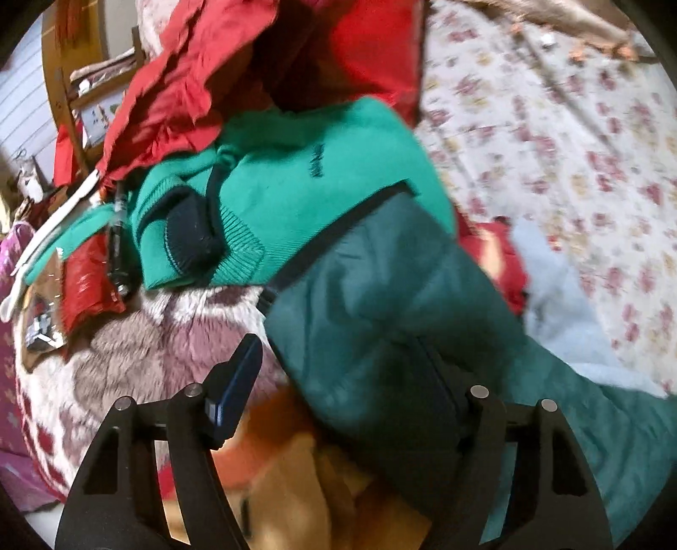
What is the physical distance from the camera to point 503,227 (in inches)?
7.52

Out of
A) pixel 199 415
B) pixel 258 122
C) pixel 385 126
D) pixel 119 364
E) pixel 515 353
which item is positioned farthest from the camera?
pixel 385 126

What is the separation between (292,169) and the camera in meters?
0.175

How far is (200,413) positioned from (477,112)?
378mm

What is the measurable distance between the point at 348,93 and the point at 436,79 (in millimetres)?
151

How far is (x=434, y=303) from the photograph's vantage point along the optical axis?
13.6cm

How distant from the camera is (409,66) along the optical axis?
9.99 inches

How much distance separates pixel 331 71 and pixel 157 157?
20.0cm

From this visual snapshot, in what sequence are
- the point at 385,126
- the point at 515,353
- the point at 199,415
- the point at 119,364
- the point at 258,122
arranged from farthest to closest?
the point at 385,126 > the point at 258,122 > the point at 515,353 > the point at 119,364 > the point at 199,415

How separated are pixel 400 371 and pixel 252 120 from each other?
0.729 ft

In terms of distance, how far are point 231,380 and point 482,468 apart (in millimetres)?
78

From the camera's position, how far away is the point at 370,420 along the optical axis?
11.8 centimetres

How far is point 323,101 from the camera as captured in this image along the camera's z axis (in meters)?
0.244

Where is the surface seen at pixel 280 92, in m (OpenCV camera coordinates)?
(-0.062, -0.208, 0.237)

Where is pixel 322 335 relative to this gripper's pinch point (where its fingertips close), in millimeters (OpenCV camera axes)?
(-6, -7, -6)

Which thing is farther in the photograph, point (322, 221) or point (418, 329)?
point (322, 221)

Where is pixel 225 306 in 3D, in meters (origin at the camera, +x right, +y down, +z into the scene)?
(-0.062, 0.016, 0.138)

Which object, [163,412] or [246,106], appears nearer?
[163,412]

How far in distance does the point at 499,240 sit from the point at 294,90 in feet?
0.847

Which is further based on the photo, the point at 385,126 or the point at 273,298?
the point at 385,126

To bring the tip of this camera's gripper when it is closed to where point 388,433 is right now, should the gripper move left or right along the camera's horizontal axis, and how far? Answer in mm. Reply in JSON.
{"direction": "right", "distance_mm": 28}

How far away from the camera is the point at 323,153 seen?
0.623 ft

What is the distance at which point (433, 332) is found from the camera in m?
0.133

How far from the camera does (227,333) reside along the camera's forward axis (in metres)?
0.134

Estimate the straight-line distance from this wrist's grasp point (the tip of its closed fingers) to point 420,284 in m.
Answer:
0.056

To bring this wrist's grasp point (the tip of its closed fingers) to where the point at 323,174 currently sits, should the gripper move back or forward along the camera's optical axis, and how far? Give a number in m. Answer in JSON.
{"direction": "forward", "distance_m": 0.047}

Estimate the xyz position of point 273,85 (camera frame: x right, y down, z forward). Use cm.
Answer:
(-6.2, -19.5, 20.9)
